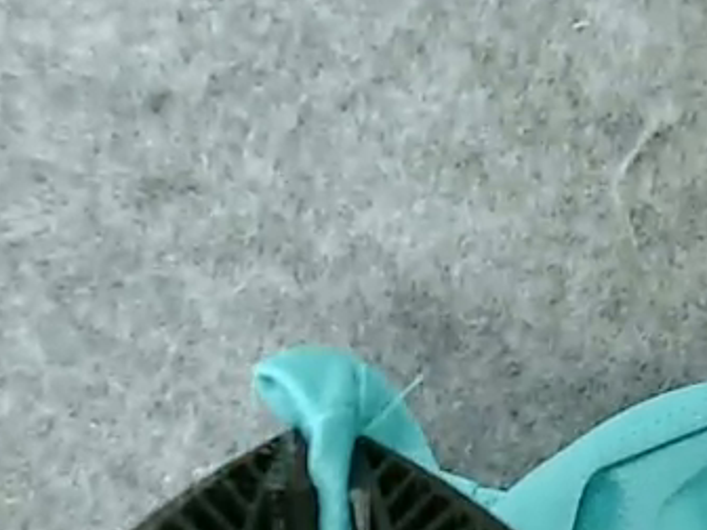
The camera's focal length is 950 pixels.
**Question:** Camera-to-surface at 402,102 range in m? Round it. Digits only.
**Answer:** 0.15

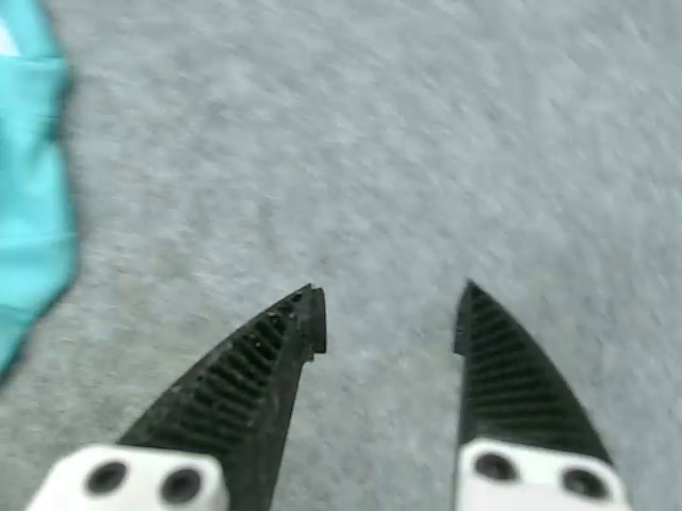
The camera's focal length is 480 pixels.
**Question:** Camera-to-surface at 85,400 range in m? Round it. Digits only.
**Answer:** 0.22

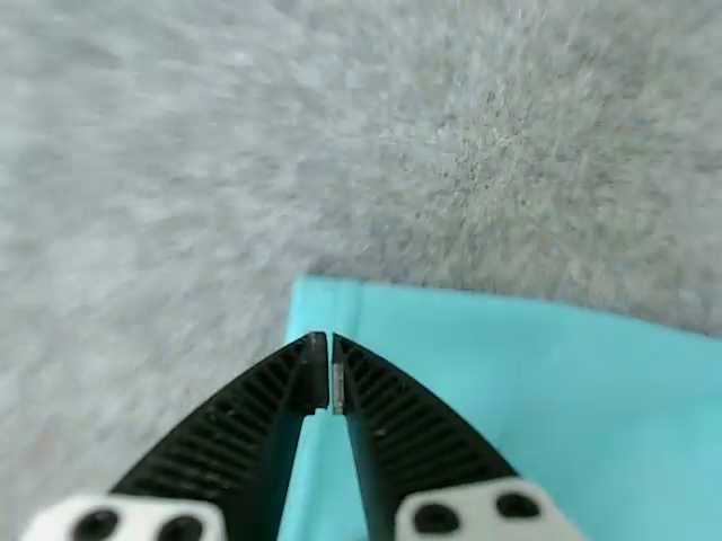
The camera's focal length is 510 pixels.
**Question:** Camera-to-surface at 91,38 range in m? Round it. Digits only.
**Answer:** 0.16

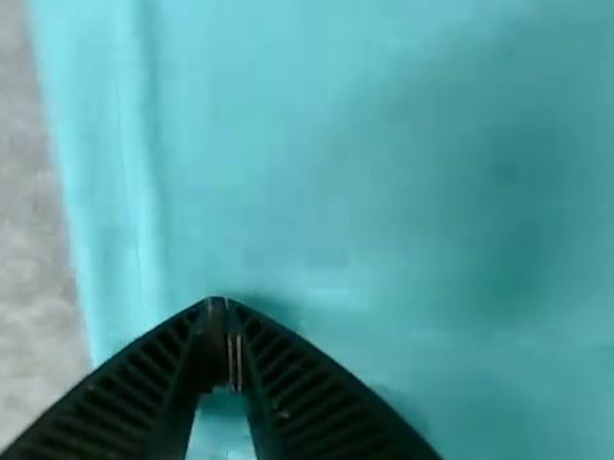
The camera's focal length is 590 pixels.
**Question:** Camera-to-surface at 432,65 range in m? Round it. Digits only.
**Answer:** 0.11

